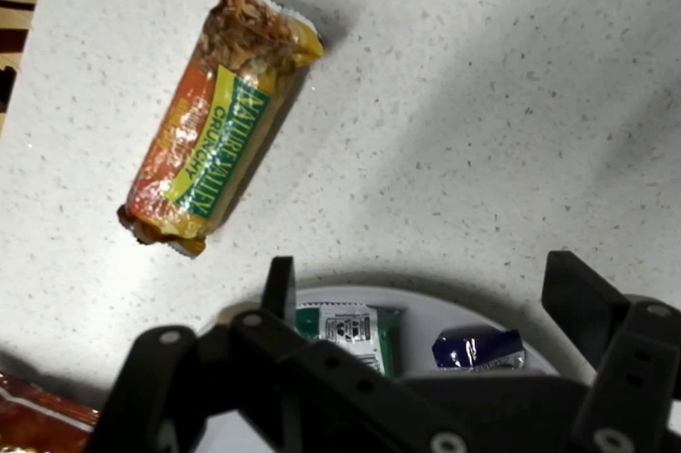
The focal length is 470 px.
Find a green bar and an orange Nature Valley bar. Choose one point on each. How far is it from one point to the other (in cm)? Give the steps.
Green bar: at (356, 325), depth ≈ 24.7 cm
Orange Nature Valley bar: at (208, 136), depth ≈ 20.2 cm
Offset across the image ≈ 11.4 cm
Depth offset = 24.7 - 20.2 = 4.5 cm
Total distance = √(offset across the image² + depth offset²) = √(11.4² + 4.5²) = 12.3 cm
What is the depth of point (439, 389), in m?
0.09
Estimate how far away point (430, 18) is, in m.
0.20
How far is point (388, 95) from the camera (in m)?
0.21
